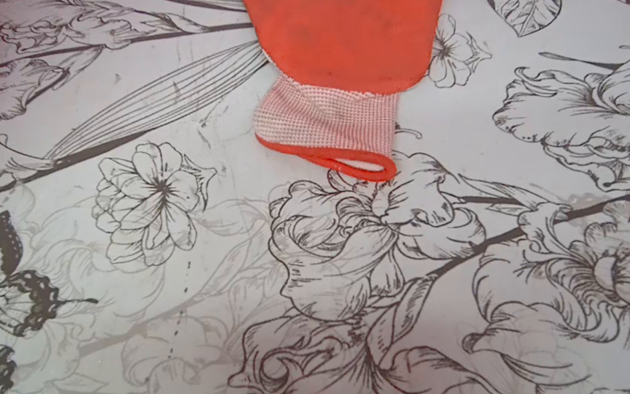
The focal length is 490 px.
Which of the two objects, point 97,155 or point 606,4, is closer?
point 97,155

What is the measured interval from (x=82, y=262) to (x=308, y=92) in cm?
13.3

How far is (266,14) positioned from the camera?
281mm

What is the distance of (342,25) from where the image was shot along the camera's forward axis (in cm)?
27.7

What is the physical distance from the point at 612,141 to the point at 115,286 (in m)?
0.239

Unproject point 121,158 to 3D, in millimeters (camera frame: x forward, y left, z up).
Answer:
(230, 94, 17)

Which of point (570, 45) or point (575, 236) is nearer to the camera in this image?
point (575, 236)

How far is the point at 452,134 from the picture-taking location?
0.823 feet

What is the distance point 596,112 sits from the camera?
26.3 centimetres

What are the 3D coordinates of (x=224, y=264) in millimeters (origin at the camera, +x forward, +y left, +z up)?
(202, 39, -26)

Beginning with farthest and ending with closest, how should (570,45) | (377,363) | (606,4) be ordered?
(606,4) > (570,45) > (377,363)

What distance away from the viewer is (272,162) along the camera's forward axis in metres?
0.235

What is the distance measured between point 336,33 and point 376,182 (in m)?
0.091

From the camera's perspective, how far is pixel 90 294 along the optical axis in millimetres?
191

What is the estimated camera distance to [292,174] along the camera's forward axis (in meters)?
0.232

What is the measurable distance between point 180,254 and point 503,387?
5.12 inches

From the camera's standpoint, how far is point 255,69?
0.272m

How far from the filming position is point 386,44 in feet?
0.898

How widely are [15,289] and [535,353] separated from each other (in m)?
0.201

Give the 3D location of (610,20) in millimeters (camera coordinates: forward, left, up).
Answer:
(309, -175, 99)

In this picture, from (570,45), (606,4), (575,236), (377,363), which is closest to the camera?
(377,363)

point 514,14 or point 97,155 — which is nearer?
point 97,155

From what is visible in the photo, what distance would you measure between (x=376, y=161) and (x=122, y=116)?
13.1 centimetres
